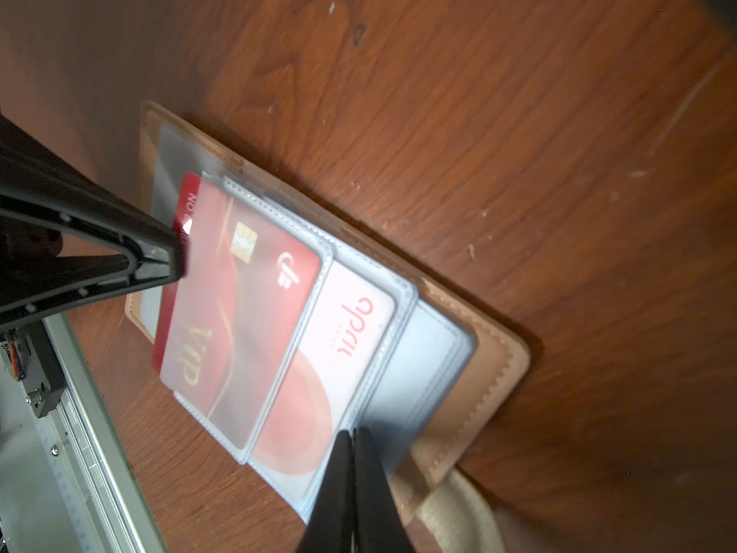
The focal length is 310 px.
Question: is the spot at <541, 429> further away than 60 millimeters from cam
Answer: yes

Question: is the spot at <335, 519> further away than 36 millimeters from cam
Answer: yes

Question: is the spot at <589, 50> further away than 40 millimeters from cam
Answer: yes

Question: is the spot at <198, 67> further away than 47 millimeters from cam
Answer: yes

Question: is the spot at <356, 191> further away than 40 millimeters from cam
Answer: yes

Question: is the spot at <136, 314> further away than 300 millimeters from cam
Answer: no

